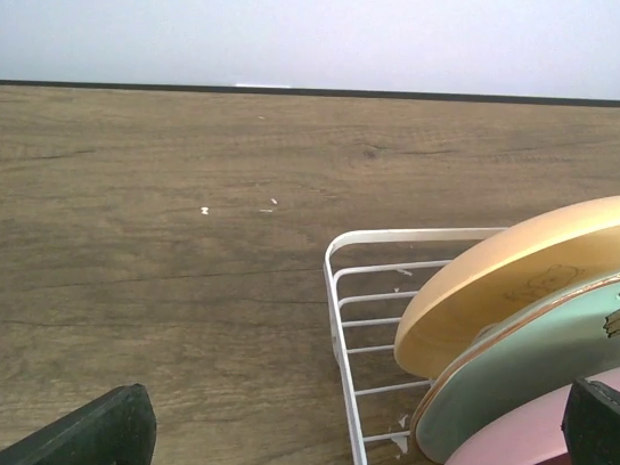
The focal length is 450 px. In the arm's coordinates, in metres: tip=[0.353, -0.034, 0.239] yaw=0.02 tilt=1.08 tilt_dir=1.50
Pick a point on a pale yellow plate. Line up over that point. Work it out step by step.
Pale yellow plate: at (571, 244)
Spot straight below the gripper: below the image
Gap right in the image ≈ 0.098 m
Gap up in the image ≈ 0.084 m
Image right, in the arm's axes = (cos(yaw), sin(yaw)) = (cos(0.02), sin(0.02)) = (1.000, 0.020)
Image up, in the arm's axes = (-sin(yaw), cos(yaw)) = (-0.020, 1.000)
Move = gap right * image right + gap up * image up = 0.098 * (1.000, 0.020) + 0.084 * (-0.020, 1.000) = (0.096, 0.086) m
New position = tip + move = (0.353, -0.034) + (0.096, 0.086) = (0.449, 0.052) m
Distance to move = sqrt(0.096^2 + 0.086^2) = 0.129 m
Already lined up (within 0.02 m)? 0.129 >= 0.02, so no
